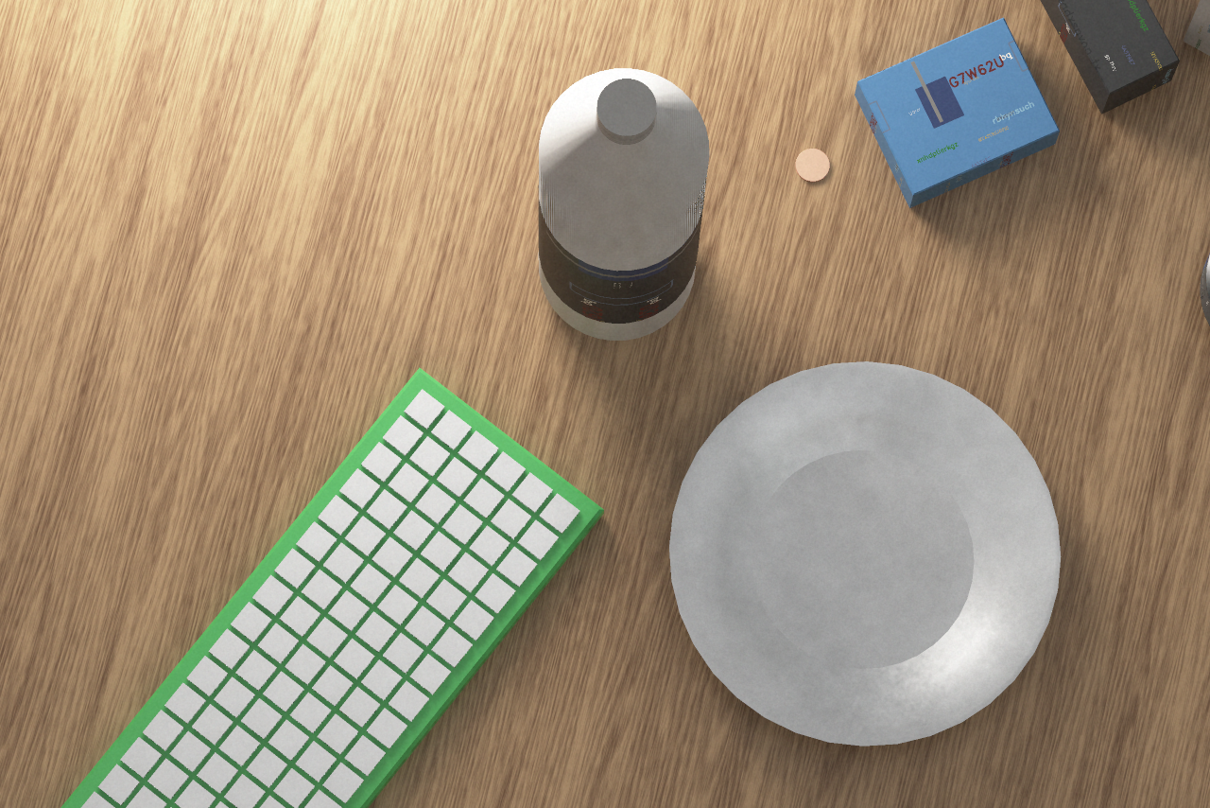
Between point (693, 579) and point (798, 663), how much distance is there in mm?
74

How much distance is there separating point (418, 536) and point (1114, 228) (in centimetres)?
42.9

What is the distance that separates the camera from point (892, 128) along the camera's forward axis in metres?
2.81

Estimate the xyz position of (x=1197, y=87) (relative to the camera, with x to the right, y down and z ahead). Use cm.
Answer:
(33.5, -17.9, 284.6)

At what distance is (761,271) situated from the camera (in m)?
2.82

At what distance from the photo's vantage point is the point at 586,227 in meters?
2.59

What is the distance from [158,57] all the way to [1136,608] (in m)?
0.63

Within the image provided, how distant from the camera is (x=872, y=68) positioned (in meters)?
2.85

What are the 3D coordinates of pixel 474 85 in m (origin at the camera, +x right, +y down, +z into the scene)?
(-0.074, -0.179, 2.841)

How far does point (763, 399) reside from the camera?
2779 millimetres

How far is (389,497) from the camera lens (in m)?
2.77

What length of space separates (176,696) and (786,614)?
1.106ft

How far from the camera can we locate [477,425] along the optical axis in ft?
9.13

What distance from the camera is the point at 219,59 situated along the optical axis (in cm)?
284.2
